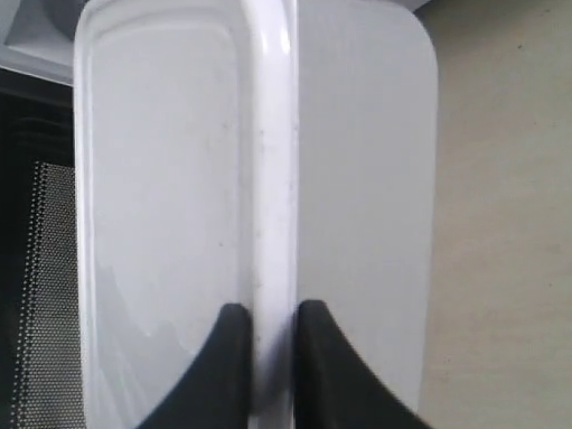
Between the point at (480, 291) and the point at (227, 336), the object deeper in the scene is the point at (480, 291).
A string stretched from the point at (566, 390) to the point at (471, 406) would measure 2.1 inches.
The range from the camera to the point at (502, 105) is 12.3 inches.
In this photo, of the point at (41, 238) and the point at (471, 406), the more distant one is the point at (41, 238).
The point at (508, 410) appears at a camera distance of 11.2 inches.
